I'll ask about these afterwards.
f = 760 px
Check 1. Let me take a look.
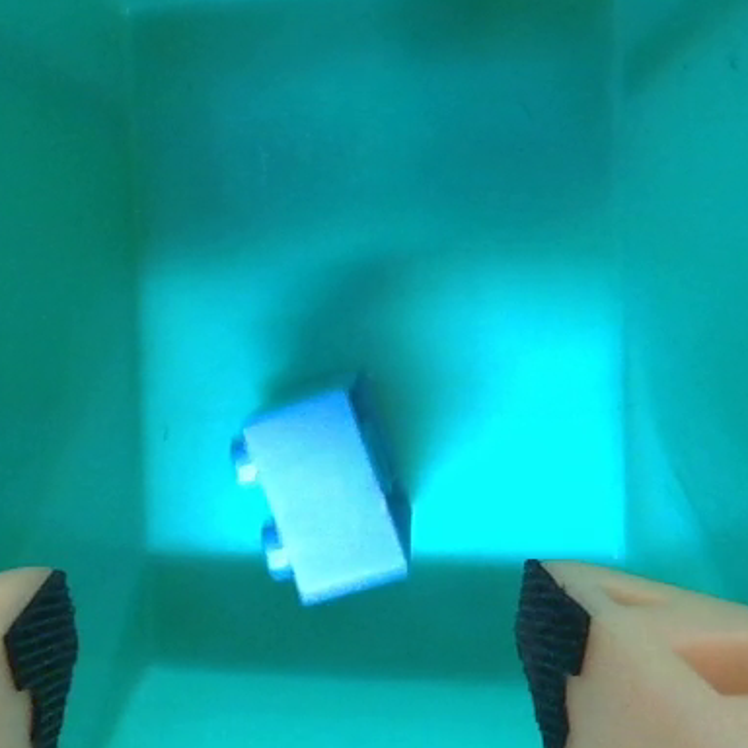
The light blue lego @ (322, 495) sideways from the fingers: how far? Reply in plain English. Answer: Roughly 0.005 m to the right.
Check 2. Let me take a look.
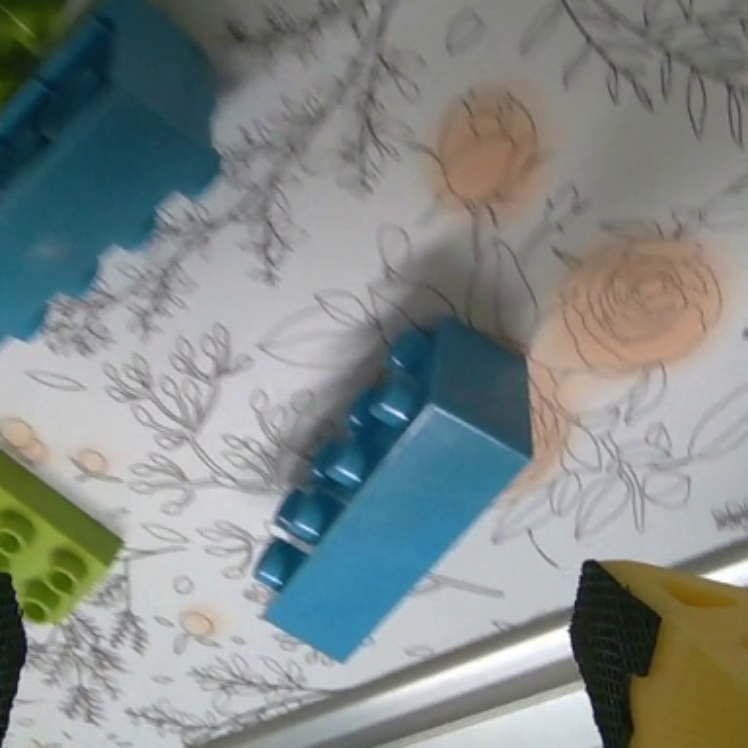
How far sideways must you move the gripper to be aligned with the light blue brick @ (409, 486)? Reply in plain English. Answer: Probably 0.019 m to the right.
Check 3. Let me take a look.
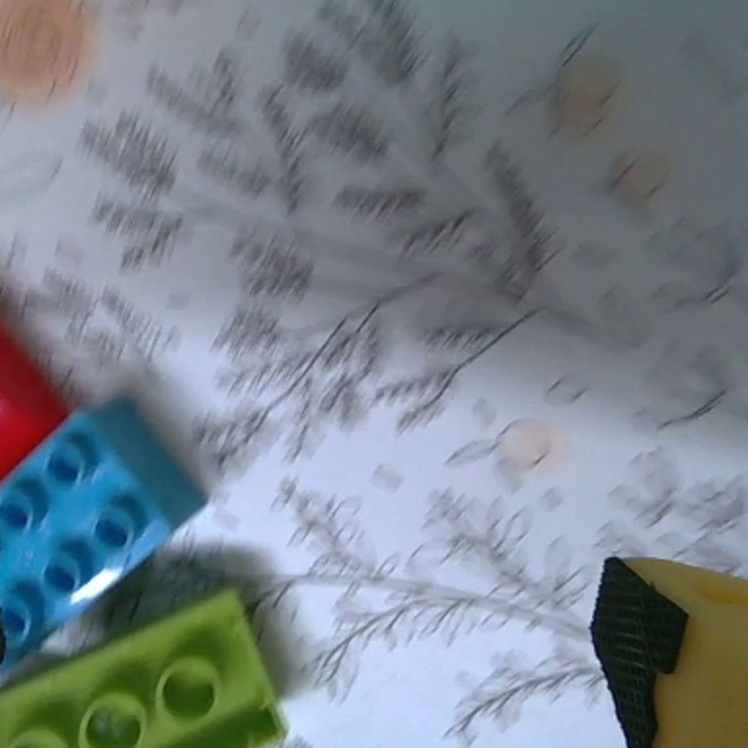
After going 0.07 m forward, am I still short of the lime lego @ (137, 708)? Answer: No
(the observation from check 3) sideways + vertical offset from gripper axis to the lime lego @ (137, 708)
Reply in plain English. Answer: I'd say 0.031 m to the left and 0.066 m down.
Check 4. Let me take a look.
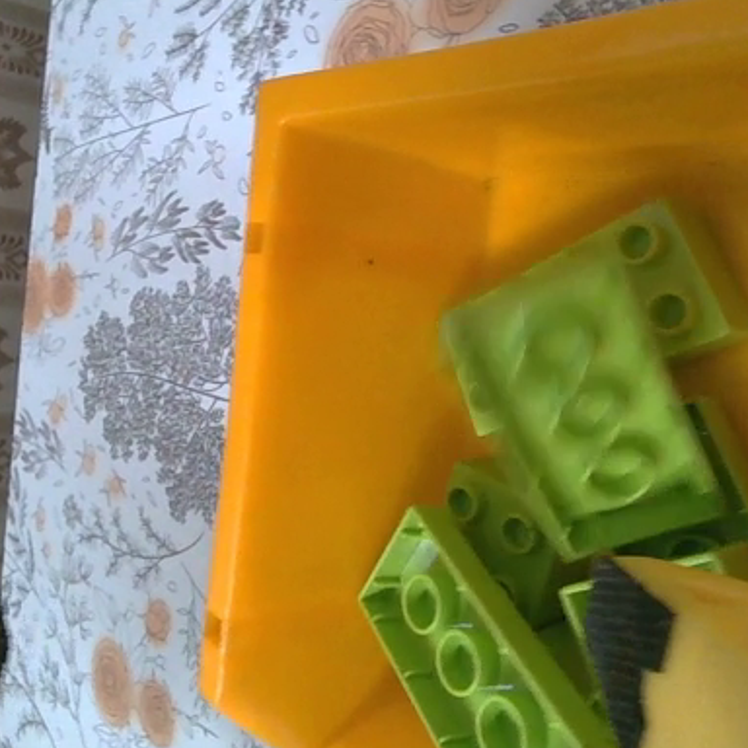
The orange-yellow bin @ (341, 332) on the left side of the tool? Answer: No
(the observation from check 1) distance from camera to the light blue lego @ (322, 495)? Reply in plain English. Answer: That's 0.126 m.
